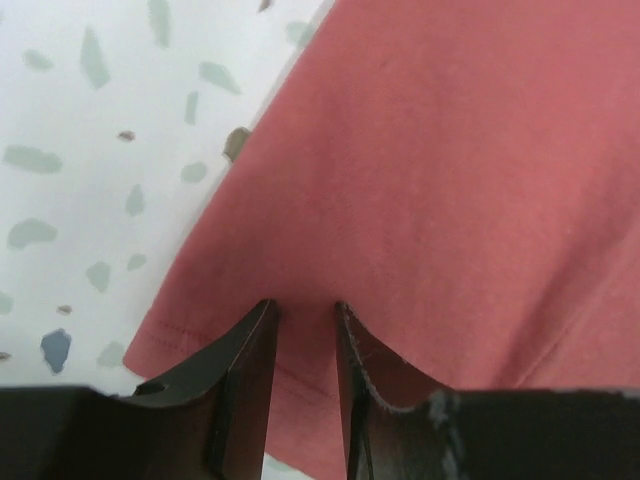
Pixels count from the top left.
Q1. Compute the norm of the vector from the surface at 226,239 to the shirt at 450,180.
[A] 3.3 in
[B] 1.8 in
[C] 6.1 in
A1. [A]

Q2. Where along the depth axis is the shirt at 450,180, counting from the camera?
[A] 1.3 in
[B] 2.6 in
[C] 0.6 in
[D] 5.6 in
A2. [D]

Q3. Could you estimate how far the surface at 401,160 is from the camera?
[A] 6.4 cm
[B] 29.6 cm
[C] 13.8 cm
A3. [C]

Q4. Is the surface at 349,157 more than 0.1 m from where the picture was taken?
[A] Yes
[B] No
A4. [A]

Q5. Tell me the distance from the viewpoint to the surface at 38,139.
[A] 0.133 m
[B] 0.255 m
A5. [A]

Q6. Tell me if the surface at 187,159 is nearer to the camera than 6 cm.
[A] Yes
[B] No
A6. [B]

